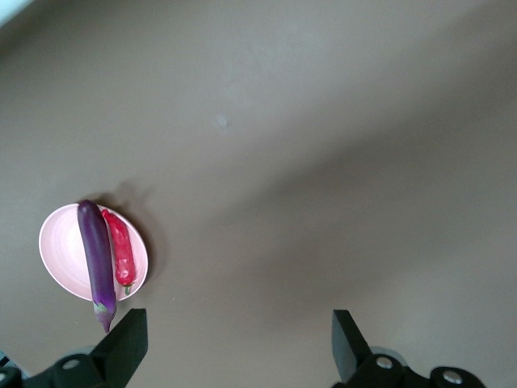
how far to the dark stem cap seen at <98, 262> from the fingertips
Reply in plain English.
Distance from the fingertips to the dark stem cap seen at <98, 262>: 17.3 inches.
